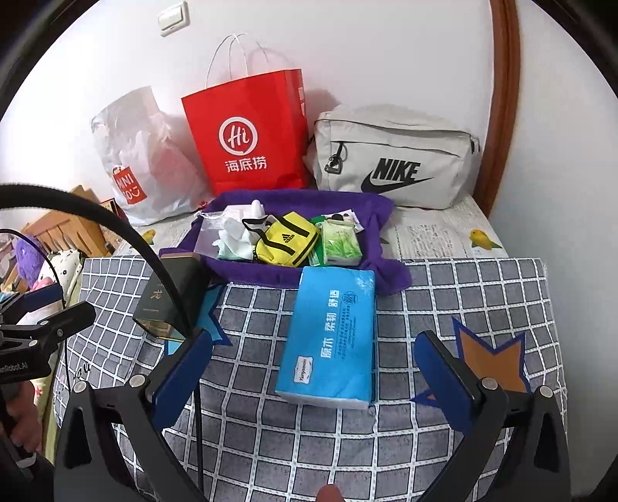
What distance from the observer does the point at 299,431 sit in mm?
208

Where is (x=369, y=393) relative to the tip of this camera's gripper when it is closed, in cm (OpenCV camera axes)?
(4.9, 8.1, 5.7)

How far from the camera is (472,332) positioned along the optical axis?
0.26 metres

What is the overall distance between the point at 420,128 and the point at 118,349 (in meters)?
0.67

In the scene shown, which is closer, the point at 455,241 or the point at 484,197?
the point at 455,241

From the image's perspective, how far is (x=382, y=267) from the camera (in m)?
0.31

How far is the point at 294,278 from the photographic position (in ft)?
1.06

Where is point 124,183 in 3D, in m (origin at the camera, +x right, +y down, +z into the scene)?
(-0.424, -0.178, 0.386)

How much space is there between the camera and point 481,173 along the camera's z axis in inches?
20.68

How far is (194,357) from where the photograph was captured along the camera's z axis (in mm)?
86

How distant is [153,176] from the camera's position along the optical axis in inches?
15.55

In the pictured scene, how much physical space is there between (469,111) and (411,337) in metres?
0.58

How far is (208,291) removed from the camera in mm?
350

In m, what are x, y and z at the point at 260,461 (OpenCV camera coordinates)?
(-0.057, 0.214, 0.185)

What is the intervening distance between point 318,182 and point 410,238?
22.3cm

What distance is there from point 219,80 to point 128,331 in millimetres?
577

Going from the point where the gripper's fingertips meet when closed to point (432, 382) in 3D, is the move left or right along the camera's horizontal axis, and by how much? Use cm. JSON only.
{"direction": "right", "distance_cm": 4.9}

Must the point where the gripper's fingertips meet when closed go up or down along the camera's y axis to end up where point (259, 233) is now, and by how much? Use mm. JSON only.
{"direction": "up", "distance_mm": 80}

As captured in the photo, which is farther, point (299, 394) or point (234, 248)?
point (234, 248)

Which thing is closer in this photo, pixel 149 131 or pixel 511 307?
pixel 511 307

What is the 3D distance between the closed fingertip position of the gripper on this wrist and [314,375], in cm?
9.6

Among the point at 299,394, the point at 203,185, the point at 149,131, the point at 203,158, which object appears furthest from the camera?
the point at 203,185

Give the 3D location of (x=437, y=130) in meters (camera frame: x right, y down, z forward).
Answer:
(0.242, -0.259, 0.368)

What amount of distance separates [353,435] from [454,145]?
517 millimetres

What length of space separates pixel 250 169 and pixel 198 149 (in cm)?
13.4

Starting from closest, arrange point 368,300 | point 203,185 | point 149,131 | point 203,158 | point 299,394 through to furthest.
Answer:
point 299,394, point 368,300, point 149,131, point 203,158, point 203,185

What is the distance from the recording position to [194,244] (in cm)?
38.4
